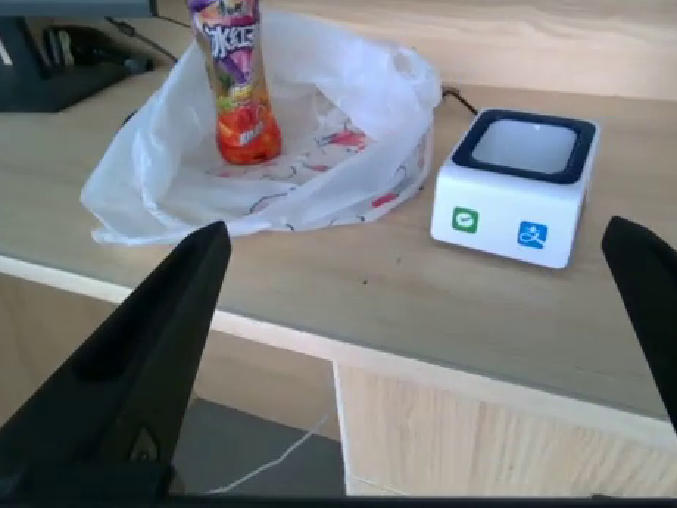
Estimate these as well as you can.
Question: Looking from the camera, how much further away is the spot at [331, 485] than the spot at [496, 458]? [mm]
Answer: About 902 millimeters.

Question: Does the spot at [137, 100] appear closer to the camera than the spot at [549, 99] in this picture? (yes/no)
Answer: No.

Question: Camera-to-spot at [77, 429] range? [mm]
Answer: About 67 millimeters.

